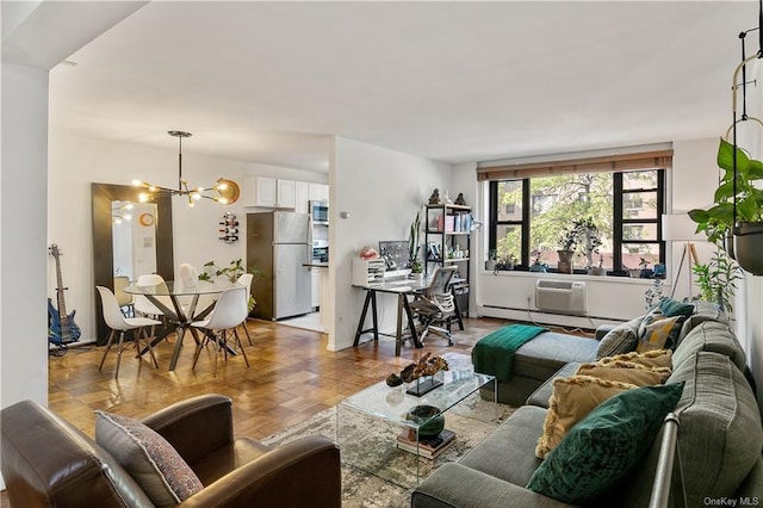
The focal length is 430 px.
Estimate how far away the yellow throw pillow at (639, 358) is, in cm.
203.3
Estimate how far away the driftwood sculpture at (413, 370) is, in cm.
268.6
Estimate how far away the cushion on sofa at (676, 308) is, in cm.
293.3
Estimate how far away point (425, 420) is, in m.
2.461
